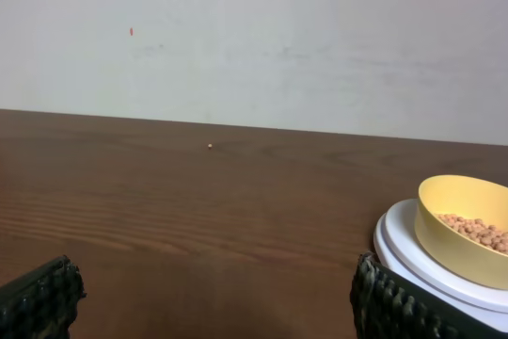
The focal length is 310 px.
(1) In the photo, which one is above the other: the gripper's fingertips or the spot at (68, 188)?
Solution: the spot at (68, 188)
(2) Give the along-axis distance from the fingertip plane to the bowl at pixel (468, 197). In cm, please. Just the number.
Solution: 19.8
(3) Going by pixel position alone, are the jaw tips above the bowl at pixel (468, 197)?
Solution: no
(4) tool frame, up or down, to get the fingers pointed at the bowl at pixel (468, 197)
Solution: down
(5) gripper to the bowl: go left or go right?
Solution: right
